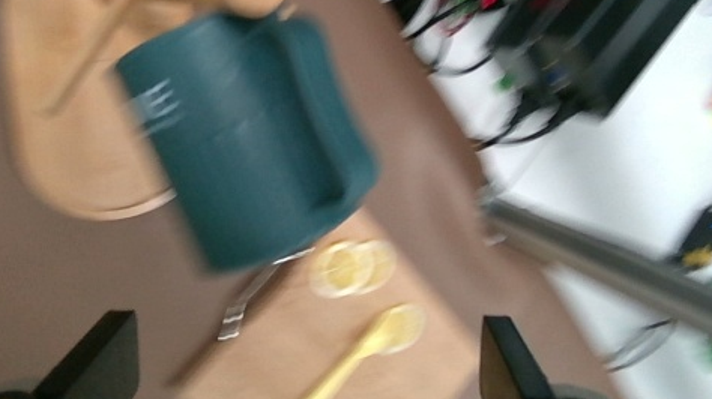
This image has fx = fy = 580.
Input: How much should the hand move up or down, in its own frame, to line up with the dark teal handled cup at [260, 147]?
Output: up by 5.0 cm
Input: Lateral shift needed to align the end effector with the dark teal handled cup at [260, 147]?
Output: left by 2.2 cm
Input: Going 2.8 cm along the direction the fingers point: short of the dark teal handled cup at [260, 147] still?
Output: yes
